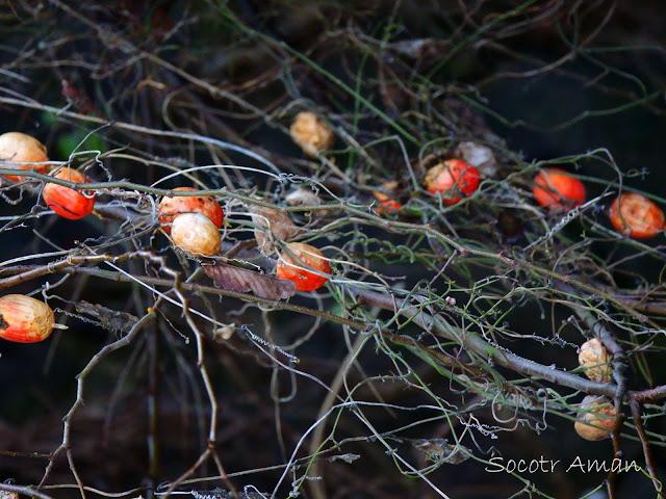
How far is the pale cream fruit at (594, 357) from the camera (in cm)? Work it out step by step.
Edge pixels: (595, 338), (595, 381)
True size ≈ 3.9 cm
Size in pixels = 381 − 338 = 43 px
Focal length ≈ 2080 px
Depth = focal length × true size / size in pixels = 2080 × 3.9 / 43 = 188.7 cm
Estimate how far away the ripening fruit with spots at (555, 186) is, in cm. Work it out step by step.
Edge pixels: (531, 189), (585, 189)
True size ≈ 5.4 cm
Size in pixels = 585 − 531 = 54 px
Depth = focal length × true size / size in pixels = 2080 × 5.4 / 54 = 208.0 cm
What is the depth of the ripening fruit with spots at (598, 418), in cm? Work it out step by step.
Edge pixels: (594, 395), (594, 441)
True size ≈ 4.0 cm
Size in pixels = 441 − 395 = 46 px
Depth = focal length × true size / size in pixels = 2080 × 4.0 / 46 = 180.9 cm
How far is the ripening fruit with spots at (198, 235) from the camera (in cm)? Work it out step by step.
Edge pixels: (170, 235), (220, 235)
True size ≈ 4.3 cm
Size in pixels = 220 − 170 = 50 px
Depth = focal length × true size / size in pixels = 2080 × 4.3 / 50 = 178.9 cm
